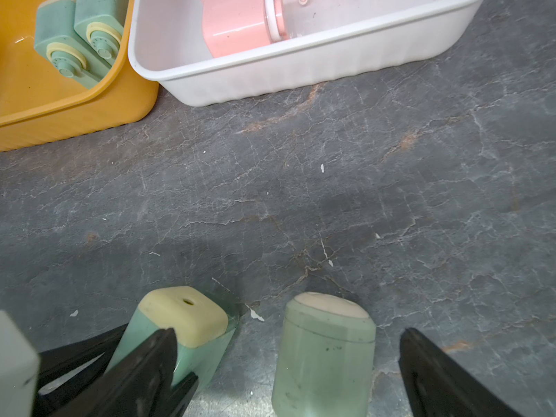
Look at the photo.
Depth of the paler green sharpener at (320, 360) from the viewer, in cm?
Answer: 12.1
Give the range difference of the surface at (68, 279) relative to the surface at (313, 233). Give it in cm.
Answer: 6.5
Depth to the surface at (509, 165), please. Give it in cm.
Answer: 19.5
